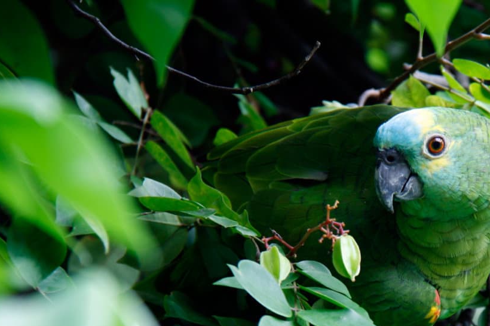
the green seed pod at pixel (346, 257), width
Give it in inches. Answer in JSON. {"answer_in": 0.5}
Tell me the distance between the camera and the green leaf at pixel (347, 325). Give it in inches. Answer in JSON. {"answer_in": 12.7}
Can u tell how long the green seed pod at pixel (346, 257) is
Give it in inches. Answer in JSON. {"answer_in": 0.7}
The green seed pod at pixel (346, 257) — depth? Give it in inches. Answer in JSON. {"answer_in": 13.6}
